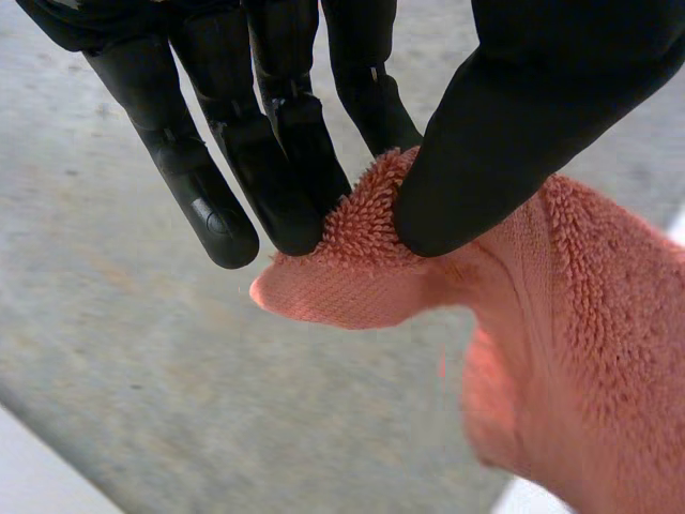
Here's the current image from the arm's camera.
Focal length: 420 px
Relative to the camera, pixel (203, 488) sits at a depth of 54.1cm.
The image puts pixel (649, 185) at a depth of 59.6cm.
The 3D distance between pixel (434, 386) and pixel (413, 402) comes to 3.4cm.
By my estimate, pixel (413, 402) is 55.3cm from the camera.
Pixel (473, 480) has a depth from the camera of 53.6cm.
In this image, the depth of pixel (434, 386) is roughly 55.6cm.
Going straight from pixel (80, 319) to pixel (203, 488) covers 28.4cm.
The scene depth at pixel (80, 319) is 57.7cm.
